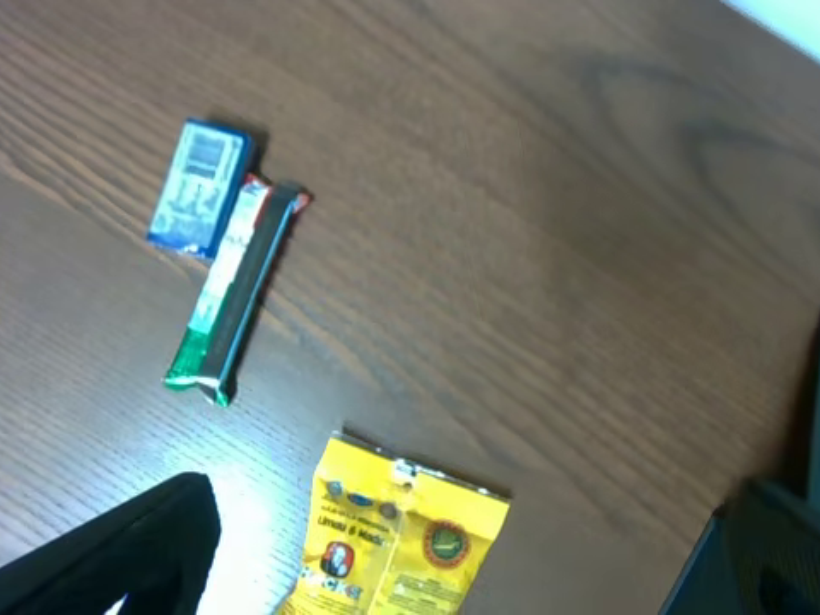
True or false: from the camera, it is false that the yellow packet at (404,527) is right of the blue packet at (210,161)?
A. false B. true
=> A.
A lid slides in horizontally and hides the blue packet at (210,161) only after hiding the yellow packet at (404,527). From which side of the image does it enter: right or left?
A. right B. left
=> A.
